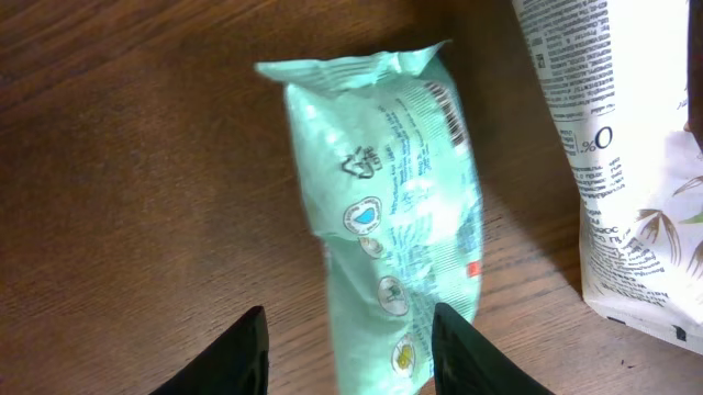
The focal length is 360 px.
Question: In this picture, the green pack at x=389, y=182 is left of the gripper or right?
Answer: Right.

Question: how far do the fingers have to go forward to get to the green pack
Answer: Roughly 0.9 in.

